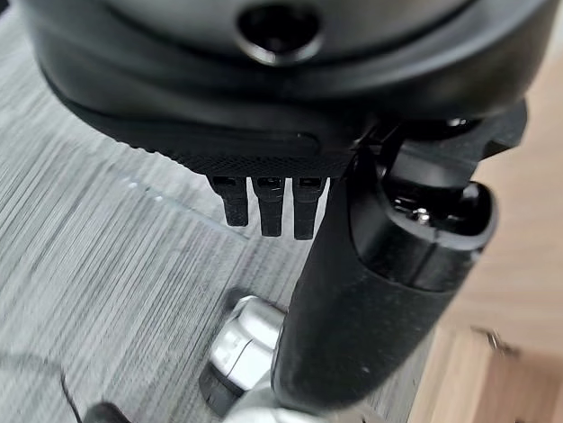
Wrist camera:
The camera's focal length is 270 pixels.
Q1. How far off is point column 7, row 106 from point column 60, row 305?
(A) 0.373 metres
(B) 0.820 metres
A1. (A)

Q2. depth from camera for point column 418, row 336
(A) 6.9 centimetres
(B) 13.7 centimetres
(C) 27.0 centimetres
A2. (A)

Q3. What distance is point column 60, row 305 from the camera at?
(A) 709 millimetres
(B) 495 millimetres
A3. (B)

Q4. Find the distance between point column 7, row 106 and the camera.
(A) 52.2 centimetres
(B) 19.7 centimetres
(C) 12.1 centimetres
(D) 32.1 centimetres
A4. (A)

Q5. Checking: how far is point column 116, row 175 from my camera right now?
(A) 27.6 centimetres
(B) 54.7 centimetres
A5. (B)

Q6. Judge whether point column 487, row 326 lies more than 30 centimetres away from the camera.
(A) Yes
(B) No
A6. (A)

